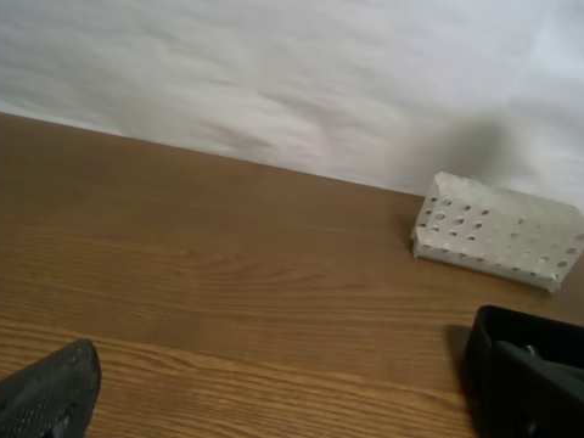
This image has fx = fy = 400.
Question: With the gripper opened to 2 inches, will the white perforated plastic rack fit between the fingers?
A. Yes
B. No
Answer: B

